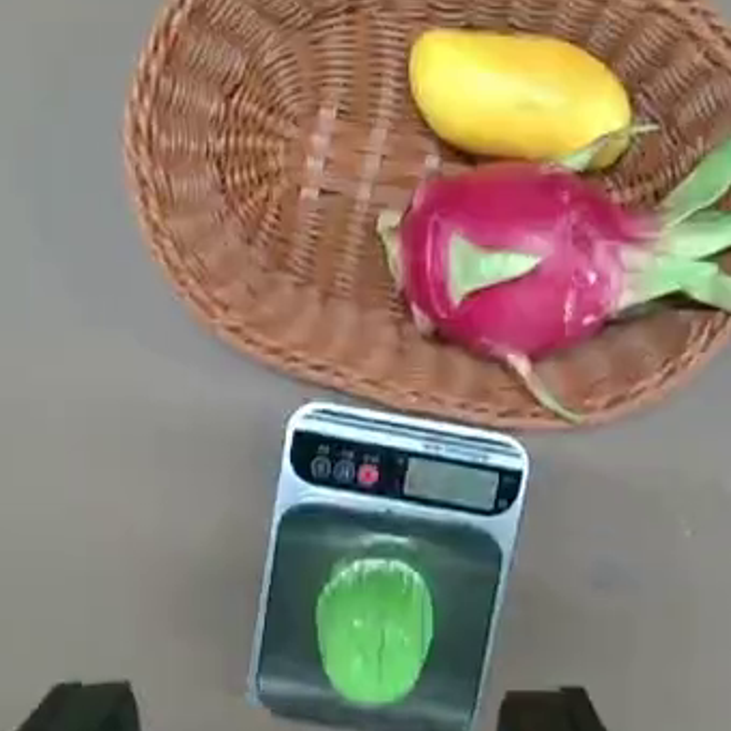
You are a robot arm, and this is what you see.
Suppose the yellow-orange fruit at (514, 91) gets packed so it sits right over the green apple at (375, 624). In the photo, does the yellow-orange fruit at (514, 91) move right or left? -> left
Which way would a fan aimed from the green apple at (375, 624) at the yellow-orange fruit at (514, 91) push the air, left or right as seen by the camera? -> right
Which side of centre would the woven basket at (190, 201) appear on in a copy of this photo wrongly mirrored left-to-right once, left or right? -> right
